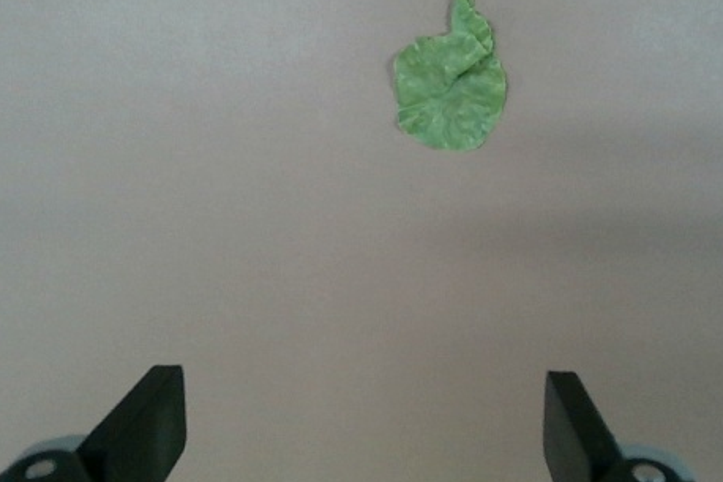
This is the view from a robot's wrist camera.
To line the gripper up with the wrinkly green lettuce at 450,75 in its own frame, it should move 5.3 cm to the right and 11.4 cm up.
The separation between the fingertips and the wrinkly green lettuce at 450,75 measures 43.8 cm.
